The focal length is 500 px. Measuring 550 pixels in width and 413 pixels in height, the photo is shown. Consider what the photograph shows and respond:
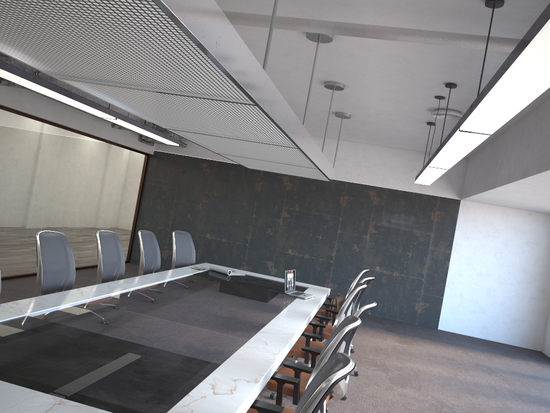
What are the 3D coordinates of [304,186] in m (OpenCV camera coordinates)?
(0.60, -0.41, 10.33)

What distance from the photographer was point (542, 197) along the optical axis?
22.9 ft

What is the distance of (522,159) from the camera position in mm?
5780

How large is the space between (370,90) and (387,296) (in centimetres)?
508

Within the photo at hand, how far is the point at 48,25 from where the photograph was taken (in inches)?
83.8

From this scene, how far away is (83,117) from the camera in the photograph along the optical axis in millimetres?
8343

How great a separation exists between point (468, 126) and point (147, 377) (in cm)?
243

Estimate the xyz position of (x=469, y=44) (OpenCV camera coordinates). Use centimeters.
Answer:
(140, -116, 361)

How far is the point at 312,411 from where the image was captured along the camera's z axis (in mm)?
1819

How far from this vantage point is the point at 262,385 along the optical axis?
2.91 m

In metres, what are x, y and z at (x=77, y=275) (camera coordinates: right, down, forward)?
(-3.39, 1.19, 8.57)

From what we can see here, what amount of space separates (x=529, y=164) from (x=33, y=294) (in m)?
6.43

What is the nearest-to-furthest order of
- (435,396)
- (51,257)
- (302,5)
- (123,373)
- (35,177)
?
(123,373) → (302,5) → (51,257) → (435,396) → (35,177)

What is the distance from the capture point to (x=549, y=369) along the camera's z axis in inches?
313

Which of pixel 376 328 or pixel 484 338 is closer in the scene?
pixel 376 328

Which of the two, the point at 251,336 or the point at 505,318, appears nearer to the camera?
the point at 251,336

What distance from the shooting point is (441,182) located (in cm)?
981

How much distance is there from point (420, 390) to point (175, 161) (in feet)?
23.5

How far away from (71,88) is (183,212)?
187 inches

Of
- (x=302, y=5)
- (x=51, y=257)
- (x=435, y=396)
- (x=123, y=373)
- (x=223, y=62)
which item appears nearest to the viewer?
(x=223, y=62)

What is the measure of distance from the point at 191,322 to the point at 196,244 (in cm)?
698

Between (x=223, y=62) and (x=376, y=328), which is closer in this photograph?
(x=223, y=62)

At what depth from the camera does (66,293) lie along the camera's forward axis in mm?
4029
